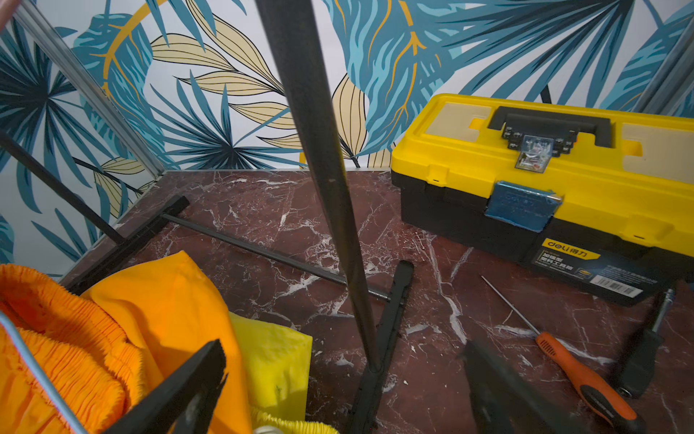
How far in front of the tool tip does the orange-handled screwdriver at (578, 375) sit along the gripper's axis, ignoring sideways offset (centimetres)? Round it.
around 11 centimetres
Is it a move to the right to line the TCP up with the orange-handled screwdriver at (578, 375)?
yep
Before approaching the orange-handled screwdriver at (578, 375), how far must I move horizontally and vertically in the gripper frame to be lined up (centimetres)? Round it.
right 27 centimetres / down 19 centimetres
